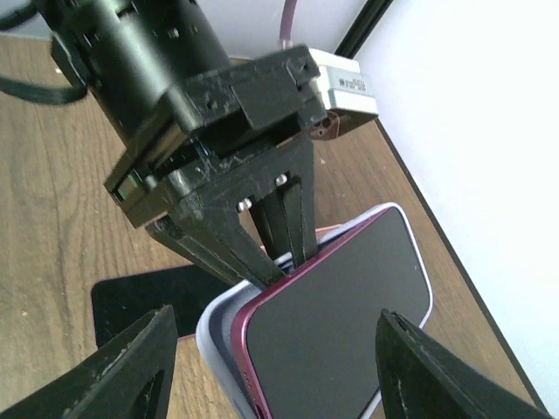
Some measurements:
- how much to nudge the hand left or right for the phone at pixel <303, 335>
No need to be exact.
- From here, 8 millimeters right.
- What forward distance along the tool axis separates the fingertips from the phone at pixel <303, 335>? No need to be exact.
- Approximately 25 millimeters.
